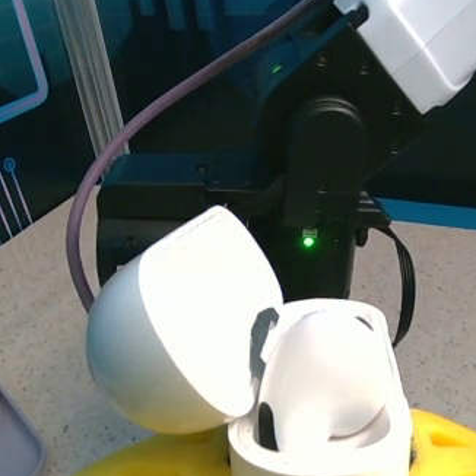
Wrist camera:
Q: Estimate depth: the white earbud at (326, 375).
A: Approximately 6.4 centimetres
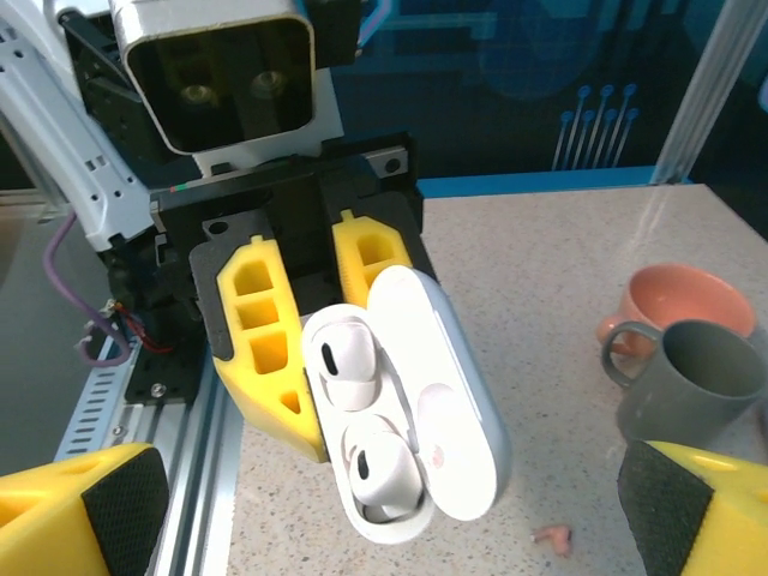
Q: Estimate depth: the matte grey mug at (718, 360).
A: Approximately 39.6 centimetres
